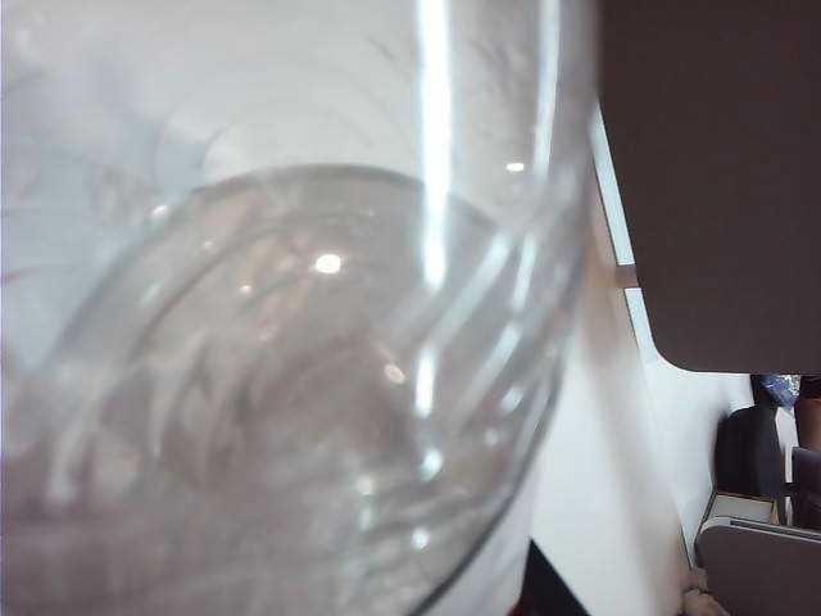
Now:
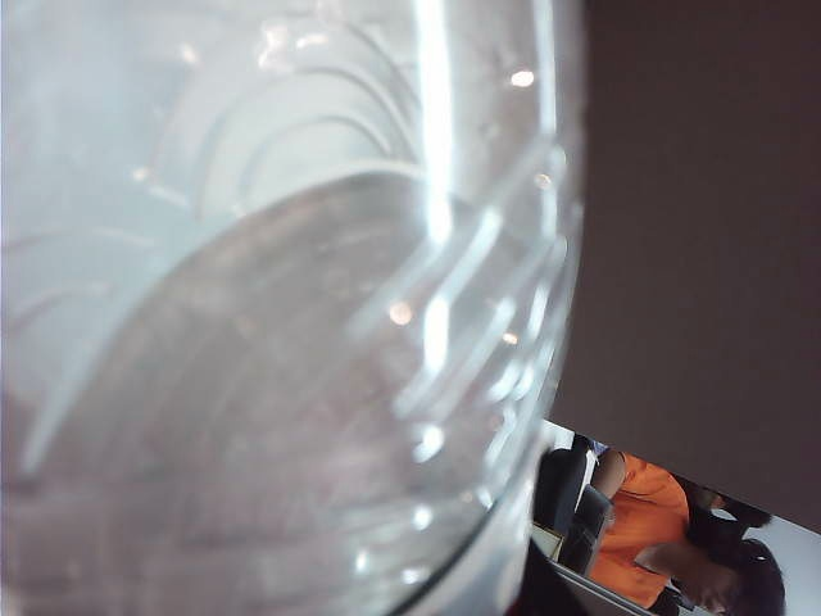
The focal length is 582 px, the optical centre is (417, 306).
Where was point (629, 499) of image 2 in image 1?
out of view
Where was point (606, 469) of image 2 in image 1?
[811, 425]
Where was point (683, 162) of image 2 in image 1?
[712, 55]
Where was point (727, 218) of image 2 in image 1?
[782, 87]
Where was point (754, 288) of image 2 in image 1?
out of view
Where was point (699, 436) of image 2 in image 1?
out of view
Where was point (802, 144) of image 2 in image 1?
out of view
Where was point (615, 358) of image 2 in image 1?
[733, 278]
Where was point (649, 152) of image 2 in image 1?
[675, 61]
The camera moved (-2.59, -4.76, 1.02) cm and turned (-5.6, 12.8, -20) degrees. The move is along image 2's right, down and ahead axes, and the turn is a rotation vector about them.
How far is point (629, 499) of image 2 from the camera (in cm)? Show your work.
Same point in image 1: out of view, so can't triangulate
Depth ≈ 168.9 cm
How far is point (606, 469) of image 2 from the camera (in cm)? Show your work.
Same point in image 1: (811, 425)
Lens distortion: small
Without the rotation = (811, 425) rotated by (5.6, -12.8, 20) degrees = (595, 449)
Disparity in y = 449 - 469 = -20 px
Pixels from centre = 449 - 306 = 143 px
Depth = (focal length × move down - pixels from centre × move ahead) / disparity = (582 × (-4.76) - 143 × 1.02) / (-20) = (-2770.32 - 145.86) / (-20) = -2916.18 / (-20) = 145.8 cm
